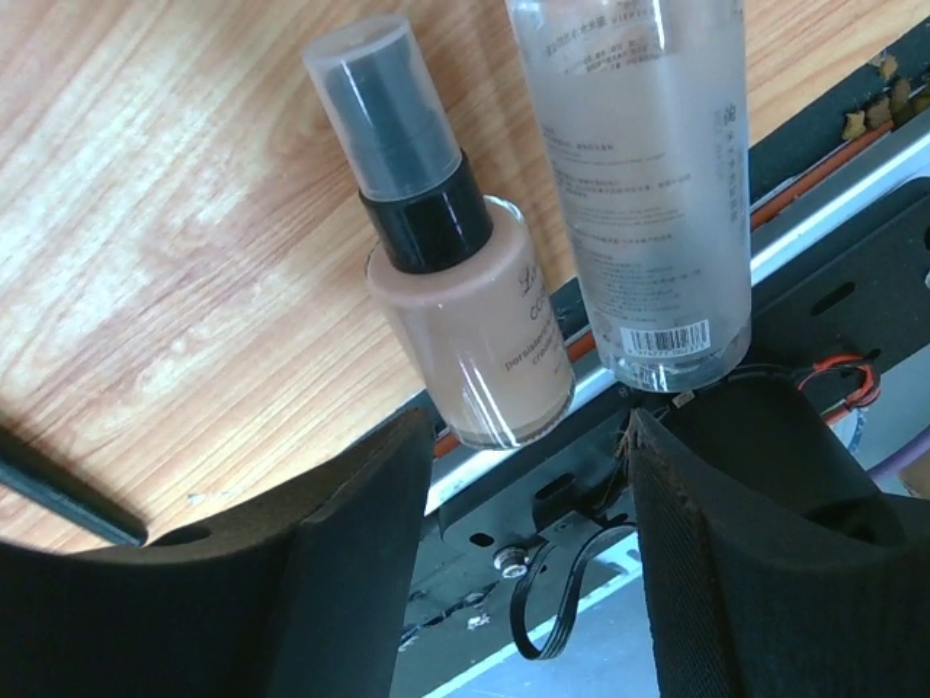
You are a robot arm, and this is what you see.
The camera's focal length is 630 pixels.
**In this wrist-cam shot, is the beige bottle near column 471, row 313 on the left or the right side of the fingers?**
Left

